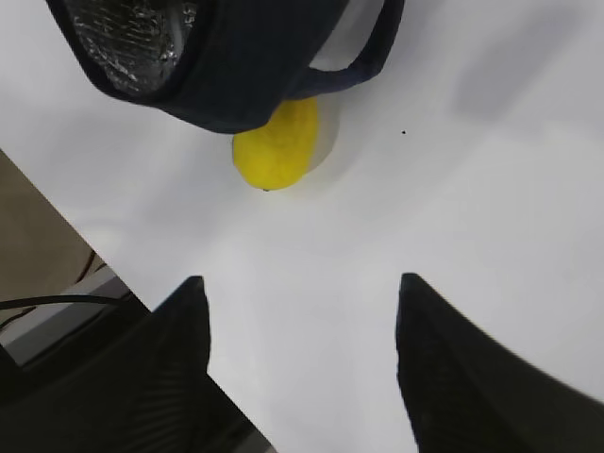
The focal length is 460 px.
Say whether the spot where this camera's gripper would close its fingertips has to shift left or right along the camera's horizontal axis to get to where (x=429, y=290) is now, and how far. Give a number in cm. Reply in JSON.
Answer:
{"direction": "right", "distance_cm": 3.0}

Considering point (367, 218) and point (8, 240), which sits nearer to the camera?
point (367, 218)

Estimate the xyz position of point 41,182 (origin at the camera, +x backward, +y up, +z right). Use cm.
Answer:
(-33.5, 1.9, -18.8)

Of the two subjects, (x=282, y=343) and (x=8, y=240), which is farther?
(x=8, y=240)

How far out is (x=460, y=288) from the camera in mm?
287

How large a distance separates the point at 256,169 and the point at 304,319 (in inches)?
4.29

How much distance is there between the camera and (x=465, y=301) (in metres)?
0.287

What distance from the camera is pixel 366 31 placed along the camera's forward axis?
28.2 centimetres

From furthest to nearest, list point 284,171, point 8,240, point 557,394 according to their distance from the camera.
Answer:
point 8,240 > point 284,171 > point 557,394

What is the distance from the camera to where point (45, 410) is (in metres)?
0.065

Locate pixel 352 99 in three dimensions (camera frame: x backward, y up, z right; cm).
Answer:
(-28.8, 6.9, 3.0)

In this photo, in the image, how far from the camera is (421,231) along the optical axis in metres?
0.289

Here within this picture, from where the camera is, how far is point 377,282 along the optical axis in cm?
29.7

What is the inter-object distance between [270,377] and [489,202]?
18.3 cm

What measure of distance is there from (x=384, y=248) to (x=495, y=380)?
22.2cm

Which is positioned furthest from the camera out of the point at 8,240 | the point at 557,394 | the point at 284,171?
the point at 8,240

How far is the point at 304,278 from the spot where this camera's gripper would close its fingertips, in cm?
18.6

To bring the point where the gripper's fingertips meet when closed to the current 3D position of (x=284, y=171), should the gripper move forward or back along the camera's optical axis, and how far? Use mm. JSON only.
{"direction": "forward", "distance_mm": 144}

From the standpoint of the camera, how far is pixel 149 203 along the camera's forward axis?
0.321 meters

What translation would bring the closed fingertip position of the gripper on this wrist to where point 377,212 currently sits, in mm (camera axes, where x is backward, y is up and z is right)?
(-172, 24, 47)

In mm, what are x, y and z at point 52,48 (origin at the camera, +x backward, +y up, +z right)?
(-321, 111, -173)

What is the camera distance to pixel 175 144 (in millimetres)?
313

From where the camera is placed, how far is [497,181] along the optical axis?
278mm

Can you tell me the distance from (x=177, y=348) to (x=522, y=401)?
6.3cm

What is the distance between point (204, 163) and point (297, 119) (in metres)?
0.083

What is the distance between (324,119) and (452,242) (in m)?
0.110

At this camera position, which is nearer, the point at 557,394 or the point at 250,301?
the point at 557,394
